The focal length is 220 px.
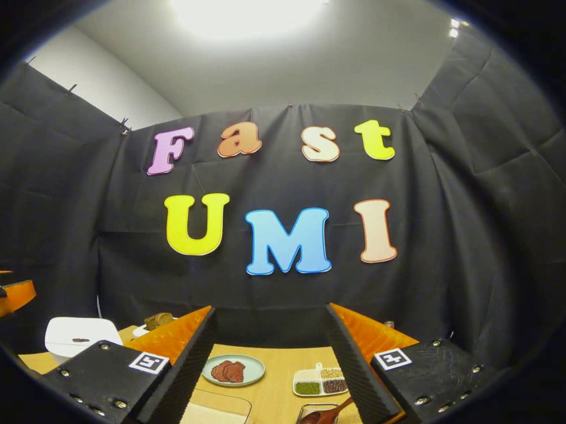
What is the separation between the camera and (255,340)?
2.590ft

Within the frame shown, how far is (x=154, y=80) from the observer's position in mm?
1728

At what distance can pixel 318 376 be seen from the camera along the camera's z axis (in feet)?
1.475

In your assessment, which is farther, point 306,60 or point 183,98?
point 183,98

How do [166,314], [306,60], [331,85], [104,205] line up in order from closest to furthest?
[166,314], [104,205], [306,60], [331,85]

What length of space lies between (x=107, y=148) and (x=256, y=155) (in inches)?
44.96

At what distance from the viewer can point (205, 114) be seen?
3.643 feet

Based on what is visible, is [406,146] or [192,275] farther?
[406,146]

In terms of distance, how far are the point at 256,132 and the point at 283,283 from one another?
86.8 cm

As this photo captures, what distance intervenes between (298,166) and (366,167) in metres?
0.349

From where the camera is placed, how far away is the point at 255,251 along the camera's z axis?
0.906 metres

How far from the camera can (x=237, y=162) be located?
3.345 feet

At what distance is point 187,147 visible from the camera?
105.2cm

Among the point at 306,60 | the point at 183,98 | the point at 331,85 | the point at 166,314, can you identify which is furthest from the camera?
the point at 183,98

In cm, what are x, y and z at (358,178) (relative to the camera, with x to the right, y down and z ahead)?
(37.3, -18.9, 98.6)

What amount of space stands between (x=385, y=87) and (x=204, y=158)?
198.3 cm

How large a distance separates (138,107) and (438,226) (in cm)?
285.2

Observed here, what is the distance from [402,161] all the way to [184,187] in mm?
1159

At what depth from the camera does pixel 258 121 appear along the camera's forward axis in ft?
3.550

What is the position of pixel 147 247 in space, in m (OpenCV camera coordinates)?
(-0.686, 0.201, 0.912)

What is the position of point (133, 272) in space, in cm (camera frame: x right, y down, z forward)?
(-78.7, 36.3, 87.7)

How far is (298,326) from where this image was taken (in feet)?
2.625

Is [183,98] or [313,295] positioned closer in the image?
[313,295]
